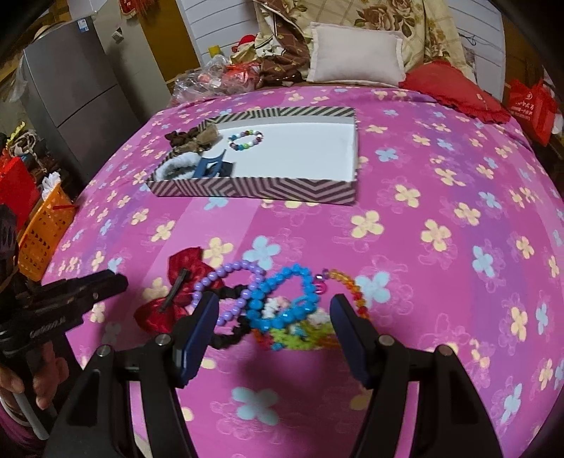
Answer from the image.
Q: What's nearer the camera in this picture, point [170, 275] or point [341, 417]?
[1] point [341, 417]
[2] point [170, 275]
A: [1] point [341, 417]
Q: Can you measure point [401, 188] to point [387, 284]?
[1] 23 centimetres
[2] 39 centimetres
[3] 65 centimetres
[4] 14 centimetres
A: [4] 14 centimetres
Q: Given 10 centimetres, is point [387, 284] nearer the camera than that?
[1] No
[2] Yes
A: [1] No
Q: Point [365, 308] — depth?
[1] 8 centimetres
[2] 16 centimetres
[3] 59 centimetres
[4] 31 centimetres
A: [2] 16 centimetres
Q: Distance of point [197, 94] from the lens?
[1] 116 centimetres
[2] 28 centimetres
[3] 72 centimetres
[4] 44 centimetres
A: [3] 72 centimetres
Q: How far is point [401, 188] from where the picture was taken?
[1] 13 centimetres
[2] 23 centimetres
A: [2] 23 centimetres
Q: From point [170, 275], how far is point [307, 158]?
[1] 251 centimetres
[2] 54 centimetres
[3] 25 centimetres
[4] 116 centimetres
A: [3] 25 centimetres
